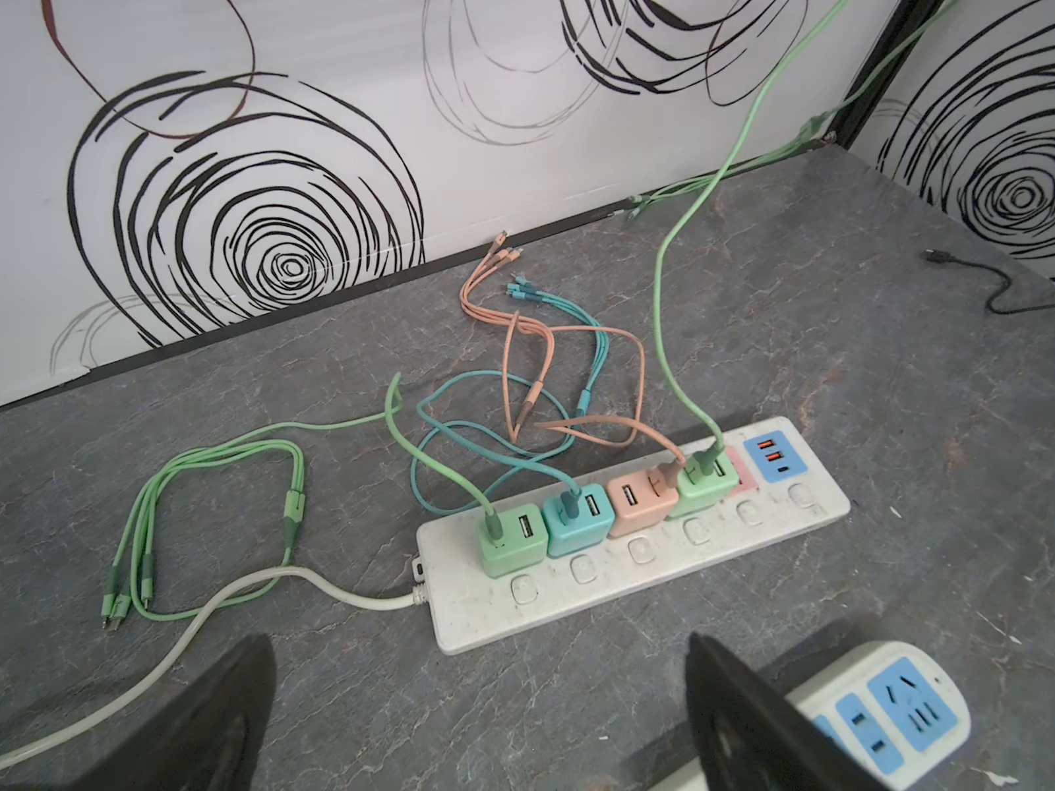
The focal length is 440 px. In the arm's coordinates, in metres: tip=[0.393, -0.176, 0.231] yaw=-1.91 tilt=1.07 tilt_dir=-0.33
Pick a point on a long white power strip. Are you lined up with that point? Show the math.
Long white power strip: at (639, 582)
Where the gripper would land if lowered straight down: (482, 703)
Gap right in the picture: about 0.104 m
Gap up in the picture: about 0.060 m
Picture right, in the arm's axes = (cos(yaw), sin(yaw)) = (cos(-1.91), sin(-1.91)) = (-0.333, -0.943)
Picture up, in the arm's axes = (-sin(yaw), cos(yaw)) = (0.943, -0.333)
Move = gap right * picture right + gap up * picture up = 0.104 * (-0.333, -0.943) + 0.060 * (0.943, -0.333) = (0.022, -0.118) m
Target = tip + move = (0.393, -0.176) + (0.022, -0.118) = (0.415, -0.294) m
Length of the move = sqrt(0.022^2 + (-0.118)^2) = 0.120 m
Lined up (within 0.02 m)? 0.120 >= 0.02, so no
